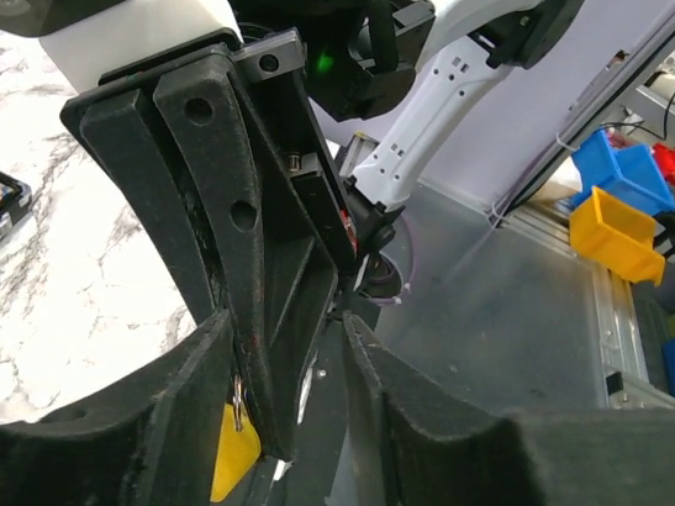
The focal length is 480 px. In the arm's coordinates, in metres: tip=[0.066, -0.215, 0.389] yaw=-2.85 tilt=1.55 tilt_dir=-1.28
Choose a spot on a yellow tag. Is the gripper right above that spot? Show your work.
Yellow tag: at (238, 447)
Spot straight below the gripper: (274, 344)
Gap right in the image ≈ -0.005 m
Gap up in the image ≈ -0.029 m
Image right, in the arm's axes = (cos(yaw), sin(yaw)) = (cos(-2.85), sin(-2.85)) = (-0.958, -0.287)
Image up, in the arm's axes = (-sin(yaw), cos(yaw)) = (0.287, -0.958)
Move = gap right · image right + gap up · image up = -0.005 · (-0.958, -0.287) + (-0.029) · (0.287, -0.958) = (-0.004, 0.029) m
Goal = tip + move = (0.066, -0.215) + (-0.004, 0.029) = (0.062, -0.186) m
Distance to move = √((-0.004)² + 0.029²) = 0.029 m
Lined up (within 0.02 m)? 0.029 ≥ 0.02, so no
